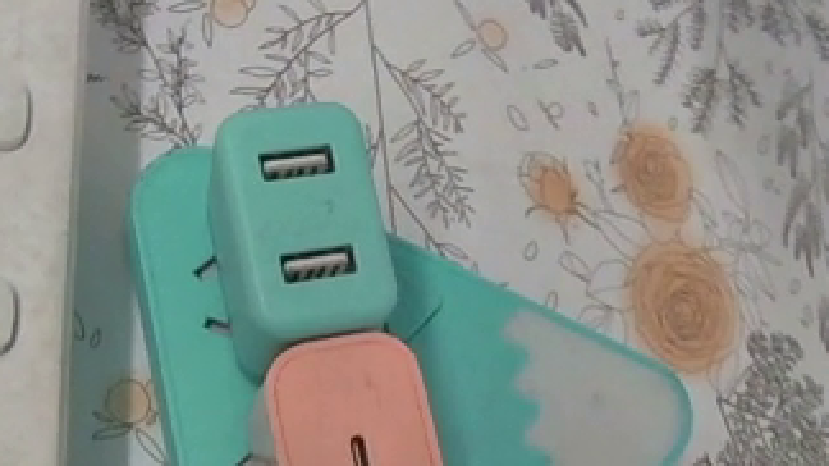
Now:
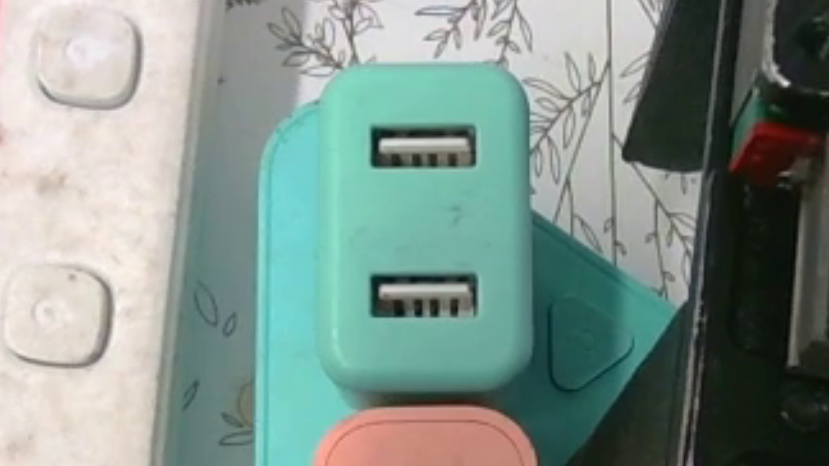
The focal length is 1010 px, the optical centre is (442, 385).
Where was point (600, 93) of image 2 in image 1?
[377, 154]
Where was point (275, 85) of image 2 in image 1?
[120, 145]
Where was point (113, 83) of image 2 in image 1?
[11, 130]
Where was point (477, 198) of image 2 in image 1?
[342, 193]
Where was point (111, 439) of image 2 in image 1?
[24, 413]
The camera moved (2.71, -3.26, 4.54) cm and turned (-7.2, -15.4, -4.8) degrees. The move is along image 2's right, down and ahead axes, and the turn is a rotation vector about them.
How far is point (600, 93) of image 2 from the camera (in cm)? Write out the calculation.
Same point in image 1: (377, 154)
Lens distortion: small
Without the rotation = (377, 154) rotated by (7.2, 15.4, 4.8) degrees = (681, 15)
Parallax in x = 681 − 600 = 81 px
Pixels from centre = 681 − 442 = 239 px
Depth = (focal length × move right − pixels from centre × move ahead) ÷ parallax = (1010 × 2.71 − 239 × 4.54) ÷ 81 = (2737.1 − 1085.06) ÷ 81 = 1652.04 ÷ 81 = 20.4 cm
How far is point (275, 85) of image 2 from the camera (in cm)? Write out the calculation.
Same point in image 1: (120, 145)
Lens distortion: small
Without the rotation = (120, 145) rotated by (7.2, 15.4, 4.8) degrees = (421, 5)
Parallax in x = 421 − 275 = 146 px
Pixels from centre = 421 − 442 = -21 px
Depth = (focal length × move right − pixels from centre × move ahead) ÷ parallax = (1010 × 2.71 − (-21) × 4.54) ÷ 146 = (2737.1 − (-95.34)) ÷ 146 = 2832.44 ÷ 146 = 19.4 cm
